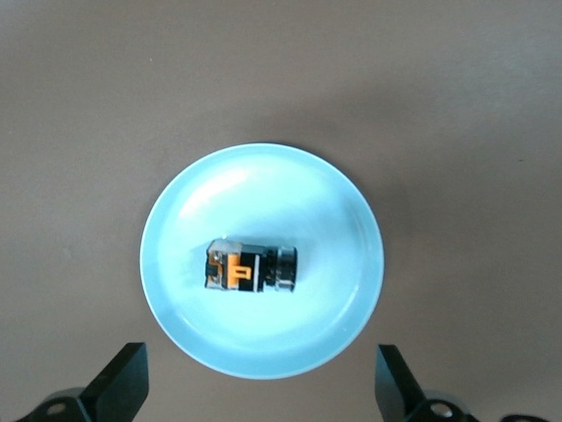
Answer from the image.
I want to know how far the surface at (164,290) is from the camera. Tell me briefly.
Close to 30.5cm.

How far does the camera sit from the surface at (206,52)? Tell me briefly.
The depth is 29.0cm.

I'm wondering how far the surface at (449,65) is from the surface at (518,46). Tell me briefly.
Roughly 5.3cm.

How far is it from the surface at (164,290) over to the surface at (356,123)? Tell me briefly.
roughly 19.7cm

